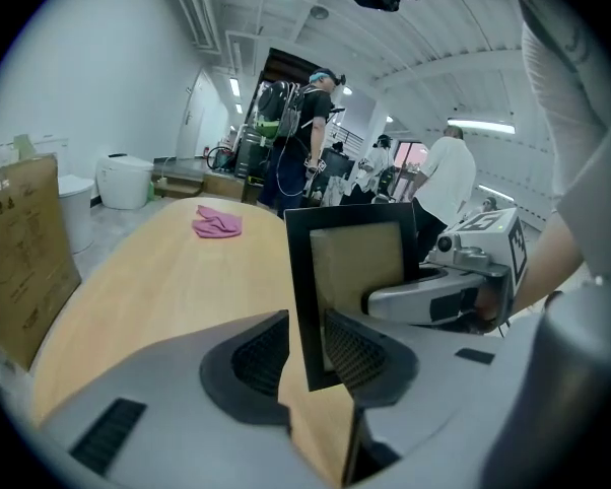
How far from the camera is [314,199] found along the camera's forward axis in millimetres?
2725

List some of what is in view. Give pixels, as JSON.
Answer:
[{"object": "table", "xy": [159, 284]}]

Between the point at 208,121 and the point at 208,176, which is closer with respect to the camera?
the point at 208,176

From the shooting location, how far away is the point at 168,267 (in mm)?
254

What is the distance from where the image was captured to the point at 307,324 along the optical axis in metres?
0.109

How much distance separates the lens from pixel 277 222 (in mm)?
669

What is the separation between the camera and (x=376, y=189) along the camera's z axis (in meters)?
1.779

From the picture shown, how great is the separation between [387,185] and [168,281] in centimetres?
219.5

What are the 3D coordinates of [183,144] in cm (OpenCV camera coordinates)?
(-270.5, -217.4, 244.0)

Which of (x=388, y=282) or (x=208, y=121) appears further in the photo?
(x=208, y=121)

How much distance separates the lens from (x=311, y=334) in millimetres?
109

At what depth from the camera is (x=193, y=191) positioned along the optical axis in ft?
5.478

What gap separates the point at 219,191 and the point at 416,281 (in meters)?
2.605

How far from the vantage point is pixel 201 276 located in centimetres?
27.5

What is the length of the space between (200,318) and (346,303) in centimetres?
23.0

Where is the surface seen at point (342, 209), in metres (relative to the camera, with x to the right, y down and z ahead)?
(0.027, -0.025, 0.108)

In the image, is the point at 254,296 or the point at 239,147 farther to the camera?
the point at 239,147

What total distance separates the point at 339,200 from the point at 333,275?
236.6 centimetres
